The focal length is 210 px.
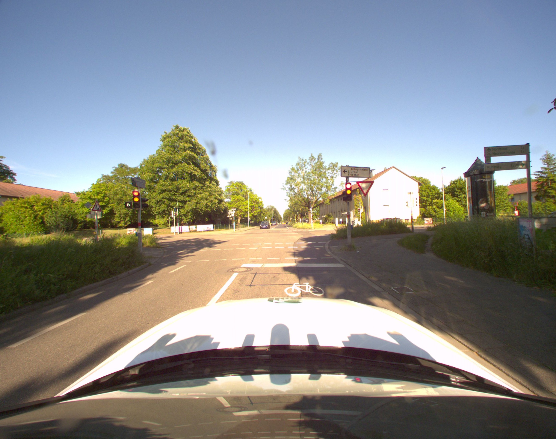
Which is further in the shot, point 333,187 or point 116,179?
point 116,179

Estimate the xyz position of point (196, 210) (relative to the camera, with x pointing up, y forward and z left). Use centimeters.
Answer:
(114, 2949, 1215)

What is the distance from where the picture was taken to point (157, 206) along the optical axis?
2910 centimetres

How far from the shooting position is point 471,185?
52.1ft

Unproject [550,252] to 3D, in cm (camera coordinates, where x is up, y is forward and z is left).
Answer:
(-68, 422, -545)

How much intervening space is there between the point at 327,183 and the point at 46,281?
1314 inches

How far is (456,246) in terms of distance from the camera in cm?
645

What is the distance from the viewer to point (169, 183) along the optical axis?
96.2ft

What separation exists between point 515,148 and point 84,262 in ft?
37.8

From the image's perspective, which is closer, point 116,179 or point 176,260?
point 176,260

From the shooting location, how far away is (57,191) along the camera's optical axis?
48.7 metres

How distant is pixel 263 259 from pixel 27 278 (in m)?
5.76

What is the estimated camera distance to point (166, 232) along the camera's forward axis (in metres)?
31.4

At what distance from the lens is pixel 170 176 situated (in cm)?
2931

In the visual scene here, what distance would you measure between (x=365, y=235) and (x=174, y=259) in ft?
37.7

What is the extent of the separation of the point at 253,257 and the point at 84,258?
505 centimetres

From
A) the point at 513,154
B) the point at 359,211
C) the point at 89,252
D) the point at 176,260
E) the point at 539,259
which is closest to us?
the point at 539,259

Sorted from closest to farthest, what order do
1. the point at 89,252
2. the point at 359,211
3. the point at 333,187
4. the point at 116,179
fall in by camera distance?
the point at 89,252 < the point at 359,211 < the point at 333,187 < the point at 116,179

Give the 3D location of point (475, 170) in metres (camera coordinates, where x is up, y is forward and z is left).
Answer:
(3.51, 15.50, -14.45)

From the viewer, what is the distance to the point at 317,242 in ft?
43.9

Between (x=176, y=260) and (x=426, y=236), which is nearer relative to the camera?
(x=176, y=260)

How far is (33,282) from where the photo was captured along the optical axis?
4.02 m

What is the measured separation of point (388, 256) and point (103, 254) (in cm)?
953
